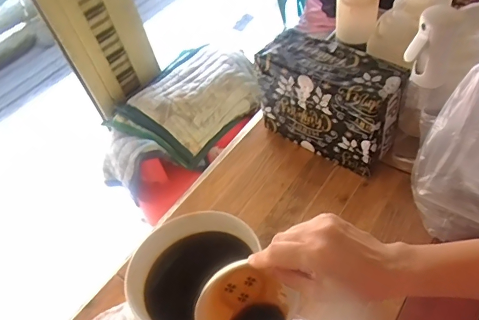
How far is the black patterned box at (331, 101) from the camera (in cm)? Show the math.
Opposite edges: (255, 60), (397, 125)
Real span ≈ 27.6 cm
Apparent span = √((397 − 255)² + (125 − 60)²) = 156 px
Focal length ≈ 410 px
Distance from the camera = focal length × real span / apparent span = 410 × 27.6 / 156 = 72.5 cm
